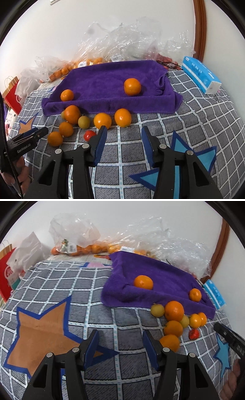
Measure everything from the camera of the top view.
Would the loose round orange seen at <122, 117> make it through a 70 mm-wide passage? (yes/no)
Yes

the loose round orange seen at <122, 117> vs the fuzzy purple towel seen at <107, 85>, which is further away
The fuzzy purple towel

